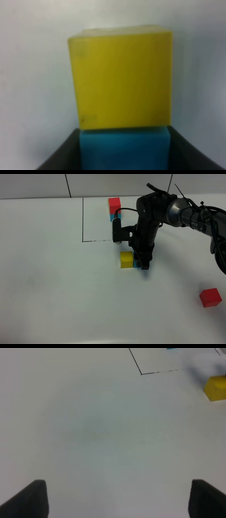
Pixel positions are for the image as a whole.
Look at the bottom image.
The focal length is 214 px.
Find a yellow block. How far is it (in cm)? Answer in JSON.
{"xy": [215, 387], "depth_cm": 43.9}
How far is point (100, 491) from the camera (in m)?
0.337
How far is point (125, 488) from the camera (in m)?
0.340
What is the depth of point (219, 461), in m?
0.364
